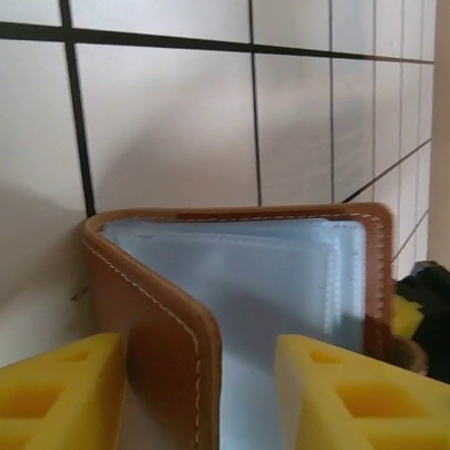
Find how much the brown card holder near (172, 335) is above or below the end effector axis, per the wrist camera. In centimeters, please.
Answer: 1.5 centimeters up
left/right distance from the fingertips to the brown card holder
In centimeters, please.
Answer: 0.5 centimeters left
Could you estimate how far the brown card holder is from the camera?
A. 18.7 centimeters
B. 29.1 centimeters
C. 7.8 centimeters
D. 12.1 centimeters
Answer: C. 7.8 centimeters
